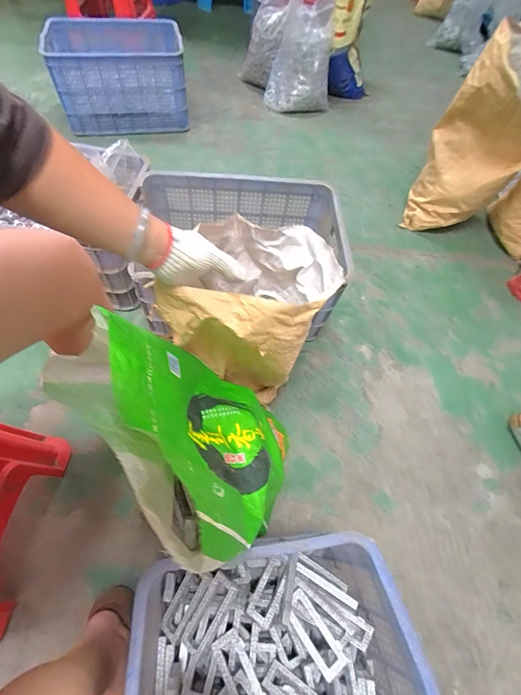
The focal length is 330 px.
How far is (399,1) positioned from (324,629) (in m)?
2.951

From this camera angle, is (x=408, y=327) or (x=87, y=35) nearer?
(x=408, y=327)

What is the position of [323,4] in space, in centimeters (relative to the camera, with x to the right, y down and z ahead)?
(28.5, -156.7, 152.9)

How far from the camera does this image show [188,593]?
0.540 m

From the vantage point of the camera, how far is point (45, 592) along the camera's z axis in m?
0.635

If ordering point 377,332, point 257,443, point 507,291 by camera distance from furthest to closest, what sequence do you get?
point 507,291, point 377,332, point 257,443

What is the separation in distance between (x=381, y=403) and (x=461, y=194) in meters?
0.793

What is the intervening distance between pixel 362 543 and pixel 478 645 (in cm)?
46.4

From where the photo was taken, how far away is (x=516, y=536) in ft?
2.563

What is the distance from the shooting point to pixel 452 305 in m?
1.122

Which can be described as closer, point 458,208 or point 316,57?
point 458,208

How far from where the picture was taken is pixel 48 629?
60.4 cm

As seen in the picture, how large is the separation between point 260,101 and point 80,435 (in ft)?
5.633

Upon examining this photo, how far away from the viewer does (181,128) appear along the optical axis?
1465 millimetres

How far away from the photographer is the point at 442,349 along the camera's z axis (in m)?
1.038

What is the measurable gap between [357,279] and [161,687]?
1098mm

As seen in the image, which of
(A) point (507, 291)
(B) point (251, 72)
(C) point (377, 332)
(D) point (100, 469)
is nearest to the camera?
(D) point (100, 469)

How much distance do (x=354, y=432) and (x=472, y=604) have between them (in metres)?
0.414

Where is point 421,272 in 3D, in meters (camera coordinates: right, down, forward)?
(0.566, -0.263, 1.182)

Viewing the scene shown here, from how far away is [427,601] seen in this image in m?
0.701

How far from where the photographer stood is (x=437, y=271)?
1185mm

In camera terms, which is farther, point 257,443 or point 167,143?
point 167,143

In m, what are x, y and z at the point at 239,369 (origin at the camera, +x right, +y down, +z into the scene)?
(-0.049, 0.049, 0.746)
